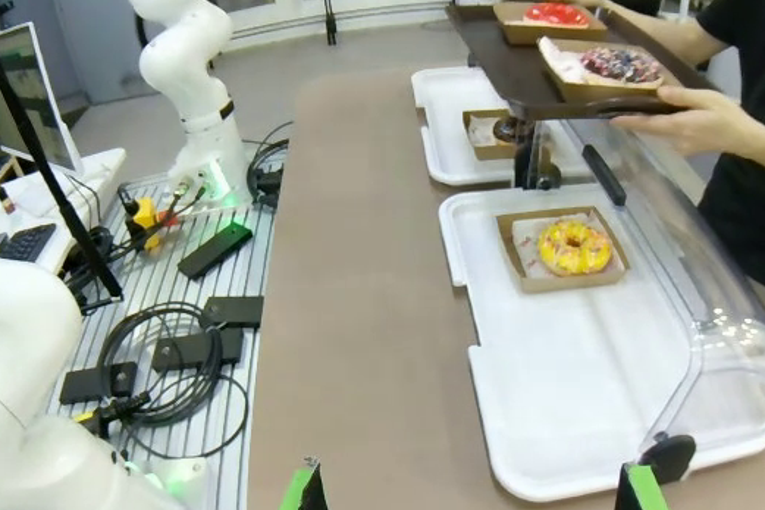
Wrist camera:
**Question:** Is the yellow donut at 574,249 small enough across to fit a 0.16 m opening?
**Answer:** yes

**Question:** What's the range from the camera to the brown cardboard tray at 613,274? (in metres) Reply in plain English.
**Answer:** Along the camera's viewing axis, the brown cardboard tray at 613,274 is 0.629 m out.

